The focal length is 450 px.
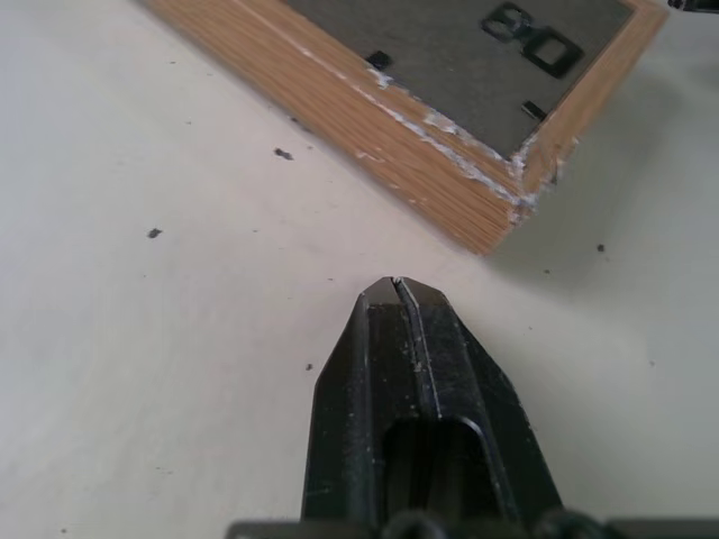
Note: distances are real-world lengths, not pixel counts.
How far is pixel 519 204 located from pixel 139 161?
98 millimetres

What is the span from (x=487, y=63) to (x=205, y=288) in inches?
3.63

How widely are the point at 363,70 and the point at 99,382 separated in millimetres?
91

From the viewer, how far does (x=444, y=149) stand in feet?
0.323

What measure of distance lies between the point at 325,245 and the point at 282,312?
0.022 m

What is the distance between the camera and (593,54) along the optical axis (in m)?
0.122

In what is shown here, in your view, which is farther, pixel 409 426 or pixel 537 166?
pixel 537 166

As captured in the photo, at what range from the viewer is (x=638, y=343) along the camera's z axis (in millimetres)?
120

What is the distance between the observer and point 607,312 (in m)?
0.122

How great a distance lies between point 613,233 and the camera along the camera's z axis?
0.134m

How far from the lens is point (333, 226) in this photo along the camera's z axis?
0.392 ft

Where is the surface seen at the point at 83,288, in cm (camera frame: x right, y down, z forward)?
(-6.4, 0.4, 10.2)

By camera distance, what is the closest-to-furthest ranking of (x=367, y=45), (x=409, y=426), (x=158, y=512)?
(x=409, y=426), (x=158, y=512), (x=367, y=45)

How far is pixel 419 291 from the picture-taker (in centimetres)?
8.8

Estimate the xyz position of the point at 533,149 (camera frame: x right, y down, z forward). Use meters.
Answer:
(0.042, -0.029, 0.106)

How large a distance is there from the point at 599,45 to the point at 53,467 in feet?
0.559

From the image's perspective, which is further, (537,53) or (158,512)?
(537,53)

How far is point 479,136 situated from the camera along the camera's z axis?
0.323ft

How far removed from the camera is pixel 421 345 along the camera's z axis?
70mm

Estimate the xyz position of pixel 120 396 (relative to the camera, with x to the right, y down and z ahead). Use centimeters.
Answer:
(-5.1, 2.7, 9.3)

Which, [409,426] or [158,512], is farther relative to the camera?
[158,512]

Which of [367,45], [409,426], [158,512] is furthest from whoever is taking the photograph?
[367,45]
